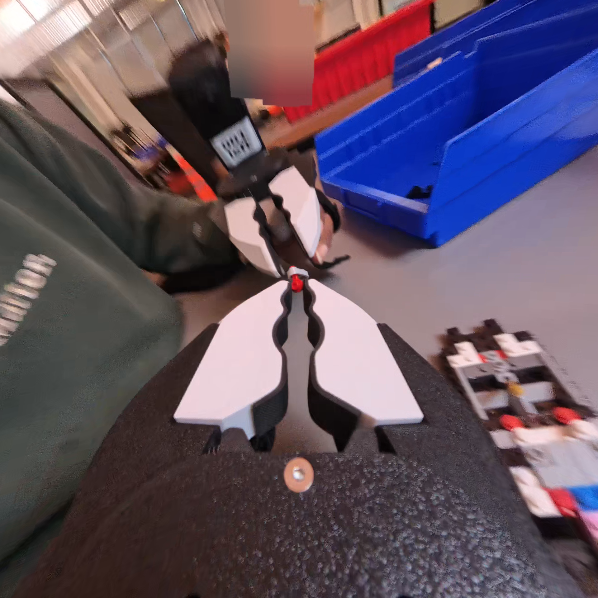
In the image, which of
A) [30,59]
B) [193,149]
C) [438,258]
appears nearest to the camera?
[438,258]

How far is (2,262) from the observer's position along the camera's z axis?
187 millimetres

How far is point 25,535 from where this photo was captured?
0.505 ft

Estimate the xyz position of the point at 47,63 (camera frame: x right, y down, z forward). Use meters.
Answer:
(-3.931, -3.688, 3.922)

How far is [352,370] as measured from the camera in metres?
0.08

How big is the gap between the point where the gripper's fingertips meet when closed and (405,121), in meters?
0.37

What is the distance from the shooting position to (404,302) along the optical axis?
0.22 metres

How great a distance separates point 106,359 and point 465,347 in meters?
0.28

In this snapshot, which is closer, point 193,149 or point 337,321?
point 337,321

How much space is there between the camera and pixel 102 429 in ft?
0.64

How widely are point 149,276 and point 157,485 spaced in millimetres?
449

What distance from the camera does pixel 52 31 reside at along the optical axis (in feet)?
12.03

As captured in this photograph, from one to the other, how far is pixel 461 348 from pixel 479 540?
0.484ft

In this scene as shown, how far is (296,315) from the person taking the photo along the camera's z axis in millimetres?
264

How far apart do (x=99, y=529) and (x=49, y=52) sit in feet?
21.48

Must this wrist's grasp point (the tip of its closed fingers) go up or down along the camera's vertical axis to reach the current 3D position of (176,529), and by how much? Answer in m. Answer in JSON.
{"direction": "down", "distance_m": 0.047}

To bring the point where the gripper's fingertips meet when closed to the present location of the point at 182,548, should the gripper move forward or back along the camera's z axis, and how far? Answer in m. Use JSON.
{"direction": "back", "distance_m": 0.104}

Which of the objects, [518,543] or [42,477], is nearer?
[518,543]

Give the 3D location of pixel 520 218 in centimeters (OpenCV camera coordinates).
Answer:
(21.2, -7.7, 24.0)

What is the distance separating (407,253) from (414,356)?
21.1cm

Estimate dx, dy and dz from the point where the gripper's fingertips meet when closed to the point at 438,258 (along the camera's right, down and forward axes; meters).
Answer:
(0.137, -0.031, 0.101)

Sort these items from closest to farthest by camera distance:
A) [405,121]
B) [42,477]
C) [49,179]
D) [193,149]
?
1. [42,477]
2. [49,179]
3. [405,121]
4. [193,149]

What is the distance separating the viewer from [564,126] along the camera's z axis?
0.733 feet

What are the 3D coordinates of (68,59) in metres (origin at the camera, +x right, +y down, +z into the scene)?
(-3.687, -3.832, 4.022)

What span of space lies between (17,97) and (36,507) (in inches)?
28.60

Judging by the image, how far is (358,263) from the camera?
0.29 metres

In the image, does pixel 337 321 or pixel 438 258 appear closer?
pixel 337 321
